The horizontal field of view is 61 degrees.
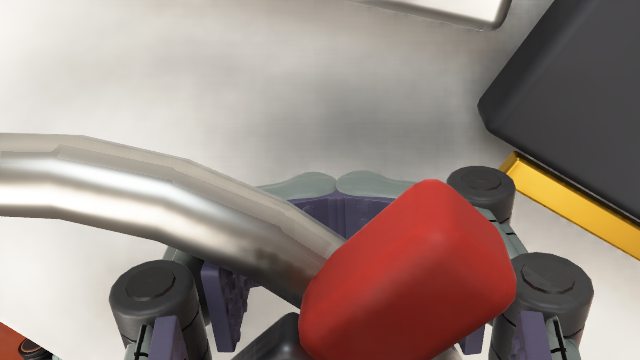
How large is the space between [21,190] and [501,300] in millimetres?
79

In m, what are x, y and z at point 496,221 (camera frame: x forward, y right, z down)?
(0.111, 0.036, 0.008)

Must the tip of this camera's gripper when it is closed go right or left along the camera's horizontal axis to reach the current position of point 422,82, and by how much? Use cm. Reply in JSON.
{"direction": "right", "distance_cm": 2.1}

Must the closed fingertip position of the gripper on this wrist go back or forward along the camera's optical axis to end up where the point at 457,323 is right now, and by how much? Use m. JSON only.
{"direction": "back", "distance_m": 0.060}

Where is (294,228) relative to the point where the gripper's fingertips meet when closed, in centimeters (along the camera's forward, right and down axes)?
(-4.5, -1.1, 0.5)

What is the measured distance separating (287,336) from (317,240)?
0.02 m

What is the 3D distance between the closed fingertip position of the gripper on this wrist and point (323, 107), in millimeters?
27

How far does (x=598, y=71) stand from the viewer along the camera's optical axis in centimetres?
12.1

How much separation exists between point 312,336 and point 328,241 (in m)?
0.02

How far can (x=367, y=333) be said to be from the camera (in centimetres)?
8.2

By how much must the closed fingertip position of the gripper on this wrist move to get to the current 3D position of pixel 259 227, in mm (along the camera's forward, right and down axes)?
(-47, -17, 4)

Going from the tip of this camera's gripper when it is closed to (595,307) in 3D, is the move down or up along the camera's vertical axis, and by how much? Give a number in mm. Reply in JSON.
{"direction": "down", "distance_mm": 37}

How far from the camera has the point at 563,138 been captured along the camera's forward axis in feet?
0.42

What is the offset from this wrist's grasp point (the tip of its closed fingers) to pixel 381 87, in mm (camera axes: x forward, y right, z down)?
(7, 10, -29)

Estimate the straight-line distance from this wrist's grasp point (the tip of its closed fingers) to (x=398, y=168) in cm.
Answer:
2.5

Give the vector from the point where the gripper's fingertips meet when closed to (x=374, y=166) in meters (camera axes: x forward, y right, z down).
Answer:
(0.018, 0.010, -0.008)

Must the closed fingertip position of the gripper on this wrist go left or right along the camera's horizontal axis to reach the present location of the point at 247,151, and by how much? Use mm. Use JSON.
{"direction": "left", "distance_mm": 28}

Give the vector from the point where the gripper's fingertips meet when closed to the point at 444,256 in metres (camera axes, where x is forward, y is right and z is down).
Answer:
(-0.065, 0.011, 0.007)

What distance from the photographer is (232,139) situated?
15.8 centimetres

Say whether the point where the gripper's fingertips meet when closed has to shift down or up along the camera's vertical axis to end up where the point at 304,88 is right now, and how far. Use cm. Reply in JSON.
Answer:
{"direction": "up", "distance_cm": 2.9}
